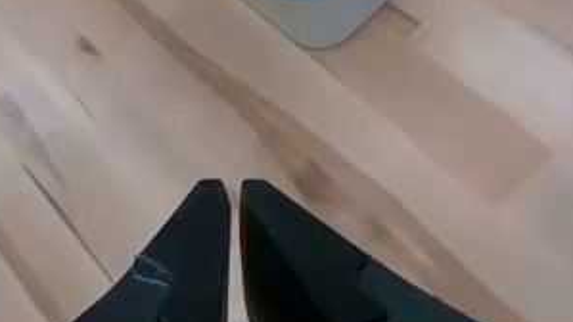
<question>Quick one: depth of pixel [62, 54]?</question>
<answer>399 millimeters.</answer>
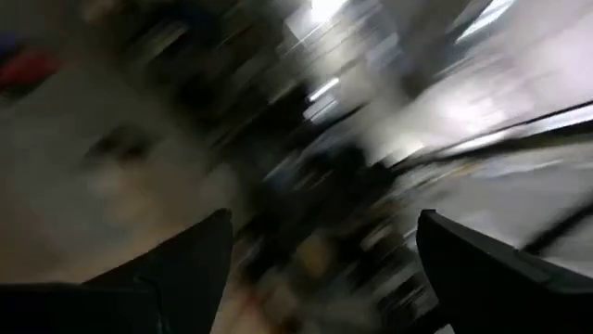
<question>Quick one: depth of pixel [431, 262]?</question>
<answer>94 millimeters.</answer>
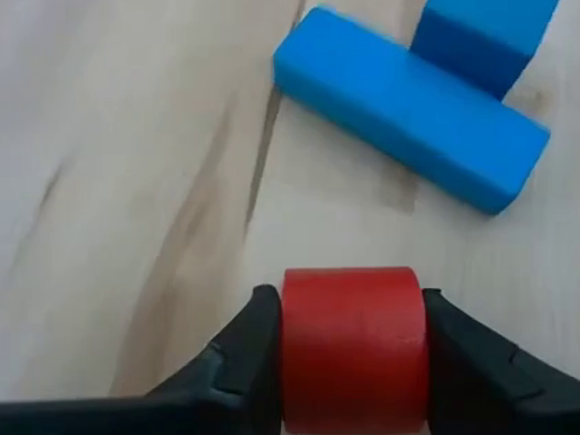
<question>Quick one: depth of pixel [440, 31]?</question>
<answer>115 millimeters.</answer>
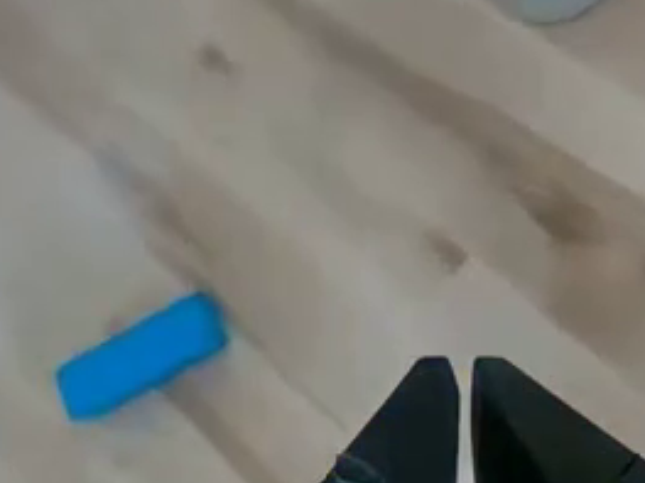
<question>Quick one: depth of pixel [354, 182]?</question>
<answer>340 millimeters.</answer>
